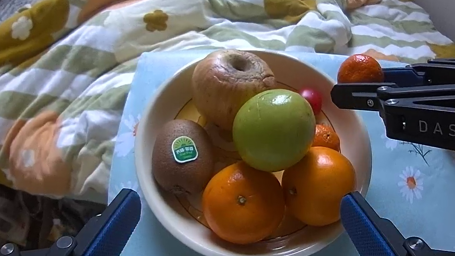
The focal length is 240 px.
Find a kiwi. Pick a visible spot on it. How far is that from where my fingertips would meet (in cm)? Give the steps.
Where the fingertips would meet: at (241, 185), depth ≈ 13.1 cm
Kiwi: at (183, 158), depth ≈ 16.8 cm
Ahead = object depth - fingertip depth = 16.8 - 13.1 = 3.7 cm
Right of the fingertips ≈ -4.1 cm
Down from the fingertips ≈ -0.9 cm
Straight-line distance = √(ahead² + right² + down²) = √(3.7² + (-4.1)² + (-0.9)²) = 5.6 cm
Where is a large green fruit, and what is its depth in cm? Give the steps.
Location: (274, 125)
Edge pixels: (235, 145), (313, 114)
Size in pixels = √((313 - 235)² + (145 - 114)²) = 84 px
Physical size ≈ 5.2 cm
Depth = focal length · physical size / size in pixels = 240 · 5.2 / 84 = 14.9 cm
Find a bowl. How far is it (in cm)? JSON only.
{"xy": [294, 241], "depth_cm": 16.1}
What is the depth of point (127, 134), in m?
0.221
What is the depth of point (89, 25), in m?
0.506
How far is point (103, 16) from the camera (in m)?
0.526
